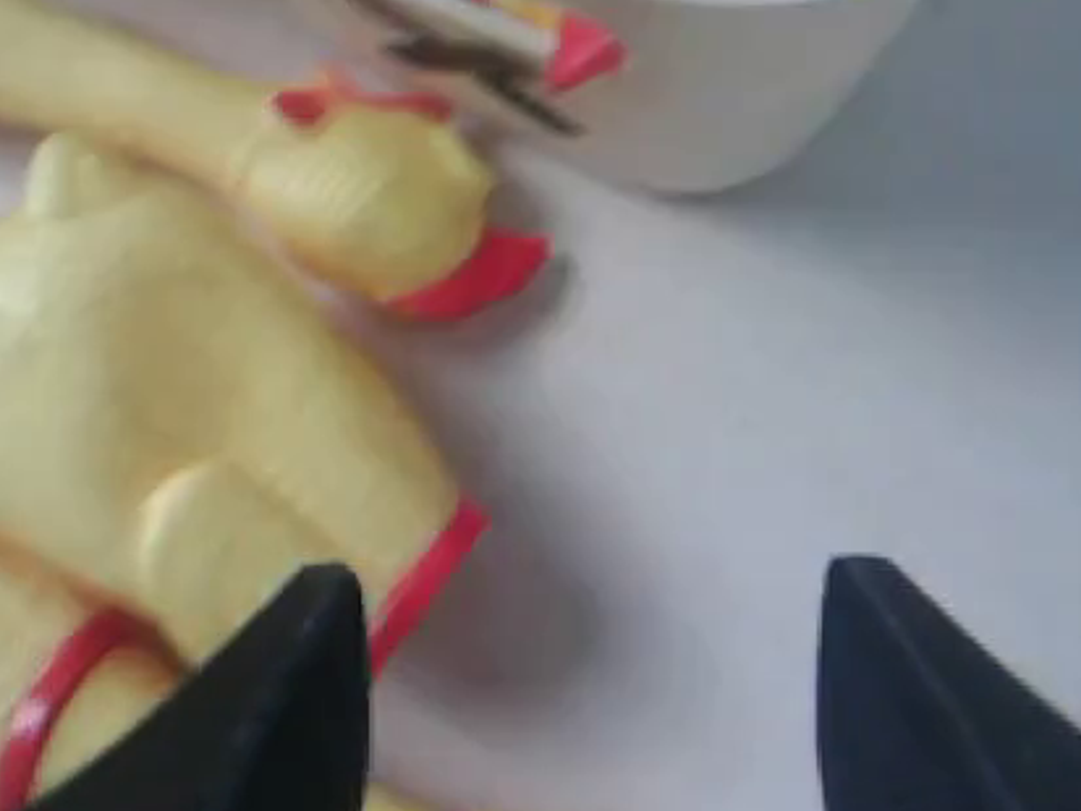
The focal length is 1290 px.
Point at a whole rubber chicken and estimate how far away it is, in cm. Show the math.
Pixel: (106, 388)
Opposite edges: (11, 540), (201, 194)
Apparent size = √((201 − 11)² + (540 − 194)²) = 395 px
Actual size ≈ 7.7 cm
Depth = focal length × actual size / apparent size = 1290 × 7.7 / 395 = 25.1 cm
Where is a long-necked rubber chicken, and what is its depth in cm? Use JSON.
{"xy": [362, 179], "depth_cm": 29.8}
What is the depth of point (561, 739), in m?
0.31
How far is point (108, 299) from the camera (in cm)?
24.7
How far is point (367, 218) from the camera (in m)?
0.30
